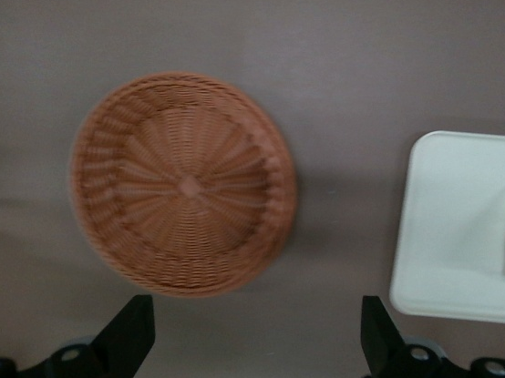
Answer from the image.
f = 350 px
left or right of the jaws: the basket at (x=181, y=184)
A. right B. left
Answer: B
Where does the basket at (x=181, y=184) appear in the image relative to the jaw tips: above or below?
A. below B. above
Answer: B
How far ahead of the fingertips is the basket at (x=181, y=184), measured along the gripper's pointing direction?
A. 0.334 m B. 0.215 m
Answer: A
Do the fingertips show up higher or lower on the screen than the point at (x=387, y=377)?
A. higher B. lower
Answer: A
